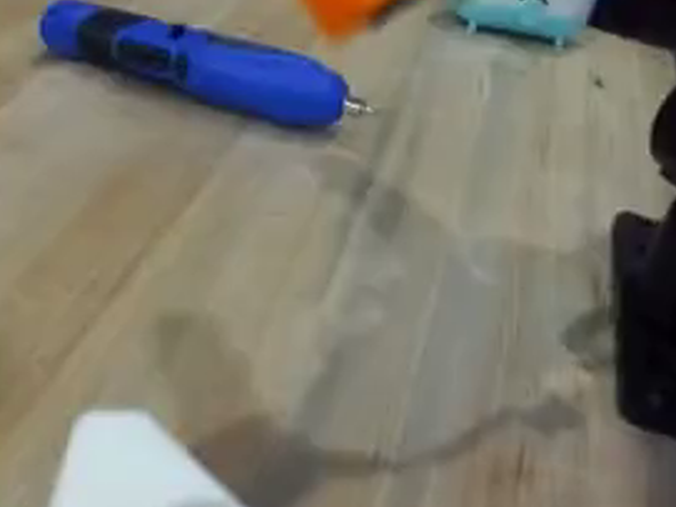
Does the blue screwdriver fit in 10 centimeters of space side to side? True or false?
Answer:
True.
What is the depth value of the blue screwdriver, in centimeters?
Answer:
57.4 centimeters.
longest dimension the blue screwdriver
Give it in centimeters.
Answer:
22.7 centimeters.
